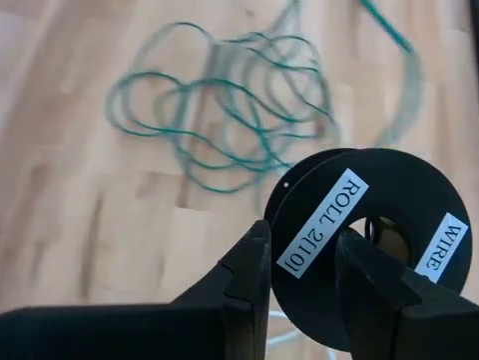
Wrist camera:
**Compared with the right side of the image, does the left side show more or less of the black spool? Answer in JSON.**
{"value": "less"}

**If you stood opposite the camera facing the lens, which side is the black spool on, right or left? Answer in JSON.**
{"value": "left"}

